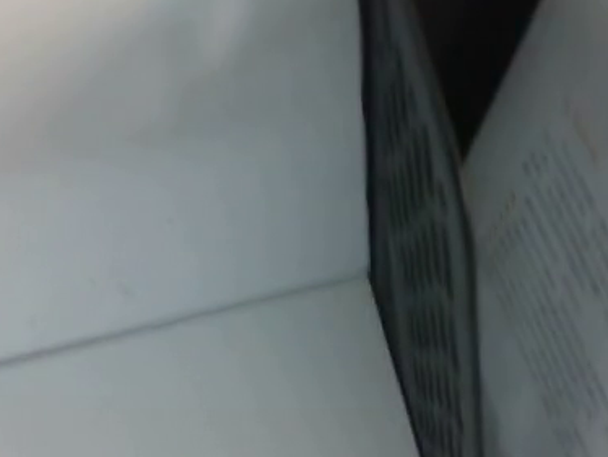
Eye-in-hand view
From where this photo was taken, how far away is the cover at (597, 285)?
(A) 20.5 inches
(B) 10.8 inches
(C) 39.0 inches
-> (B)
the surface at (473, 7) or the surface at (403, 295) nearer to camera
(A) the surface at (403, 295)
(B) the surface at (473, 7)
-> (B)
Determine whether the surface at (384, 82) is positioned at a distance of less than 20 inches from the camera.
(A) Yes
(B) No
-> (A)
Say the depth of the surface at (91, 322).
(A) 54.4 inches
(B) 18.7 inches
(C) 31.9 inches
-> (B)
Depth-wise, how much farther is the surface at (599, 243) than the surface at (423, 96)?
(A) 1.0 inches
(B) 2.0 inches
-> (B)
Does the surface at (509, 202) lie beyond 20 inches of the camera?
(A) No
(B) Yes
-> (A)
